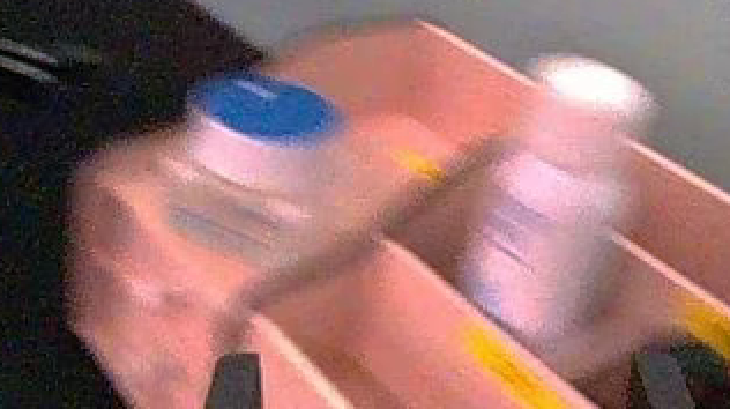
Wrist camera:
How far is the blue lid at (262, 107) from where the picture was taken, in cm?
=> About 34.6 cm.
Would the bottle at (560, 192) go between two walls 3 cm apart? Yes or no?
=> No.
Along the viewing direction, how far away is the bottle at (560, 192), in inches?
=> About 11.4 in.
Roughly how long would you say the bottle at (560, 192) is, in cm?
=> About 9.6 cm.
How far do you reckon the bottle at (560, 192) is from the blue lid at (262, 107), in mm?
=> About 120 mm.
